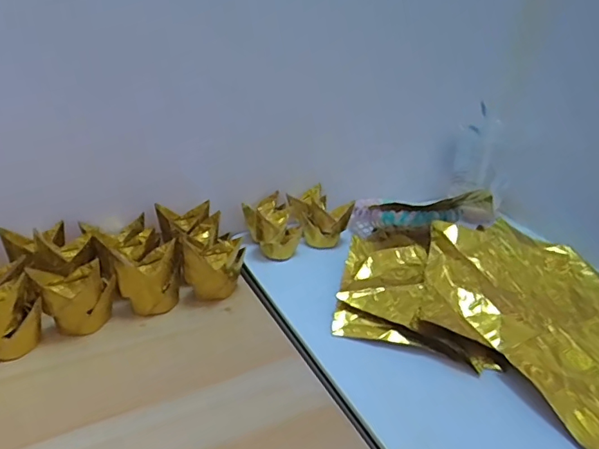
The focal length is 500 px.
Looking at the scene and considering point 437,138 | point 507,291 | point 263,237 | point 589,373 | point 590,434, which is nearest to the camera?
point 590,434

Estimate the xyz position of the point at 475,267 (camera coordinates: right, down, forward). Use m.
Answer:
(0.176, 0.043, 0.510)

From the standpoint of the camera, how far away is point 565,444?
1.232 ft

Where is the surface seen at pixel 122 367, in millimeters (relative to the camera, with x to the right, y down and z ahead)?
(-151, 122, 418)

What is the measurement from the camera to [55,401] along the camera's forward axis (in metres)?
0.389

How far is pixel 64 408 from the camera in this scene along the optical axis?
0.387 m

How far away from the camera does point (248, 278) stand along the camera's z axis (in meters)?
0.523

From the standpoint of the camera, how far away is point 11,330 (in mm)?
393

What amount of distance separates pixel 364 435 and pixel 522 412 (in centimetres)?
13.1

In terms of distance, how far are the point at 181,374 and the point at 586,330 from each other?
0.353 meters

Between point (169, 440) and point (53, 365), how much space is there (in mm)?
137

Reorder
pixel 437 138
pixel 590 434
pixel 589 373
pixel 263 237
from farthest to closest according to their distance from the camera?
pixel 437 138 > pixel 263 237 > pixel 589 373 > pixel 590 434

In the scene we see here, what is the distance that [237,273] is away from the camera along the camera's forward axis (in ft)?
1.634

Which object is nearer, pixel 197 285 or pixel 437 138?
pixel 197 285

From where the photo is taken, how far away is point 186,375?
41.7 cm

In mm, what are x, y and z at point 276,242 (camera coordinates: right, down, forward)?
(-25, 19, 540)

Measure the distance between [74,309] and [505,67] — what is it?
51.6 cm

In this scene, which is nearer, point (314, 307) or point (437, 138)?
point (314, 307)

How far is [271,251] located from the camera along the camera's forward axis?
0.544 meters

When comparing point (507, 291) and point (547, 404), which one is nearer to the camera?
point (547, 404)

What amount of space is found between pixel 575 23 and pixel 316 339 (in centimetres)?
35.0

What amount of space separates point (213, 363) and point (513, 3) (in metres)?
0.470

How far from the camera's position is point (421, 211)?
55.6 centimetres
